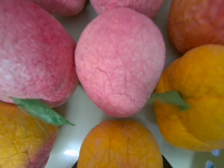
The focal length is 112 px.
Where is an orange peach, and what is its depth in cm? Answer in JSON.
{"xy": [118, 155], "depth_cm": 6.2}
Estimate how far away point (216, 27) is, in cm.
5.8
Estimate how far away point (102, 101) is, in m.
0.065
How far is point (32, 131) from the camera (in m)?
0.080
